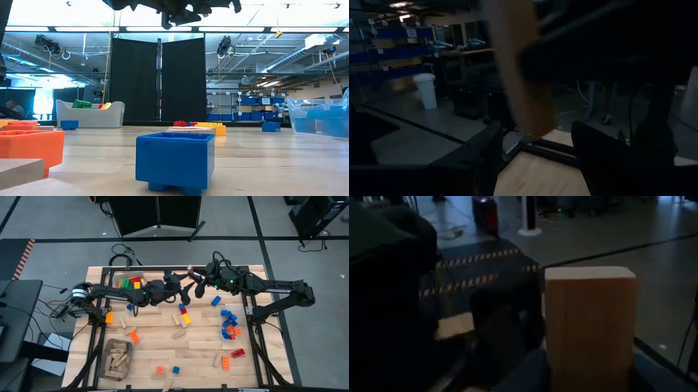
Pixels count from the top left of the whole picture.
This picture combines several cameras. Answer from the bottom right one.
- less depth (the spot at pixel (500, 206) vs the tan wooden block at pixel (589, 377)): the tan wooden block at pixel (589, 377)
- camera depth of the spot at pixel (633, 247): 11.7 ft
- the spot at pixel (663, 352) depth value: 6.5 ft
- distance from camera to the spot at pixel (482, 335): 0.5 ft
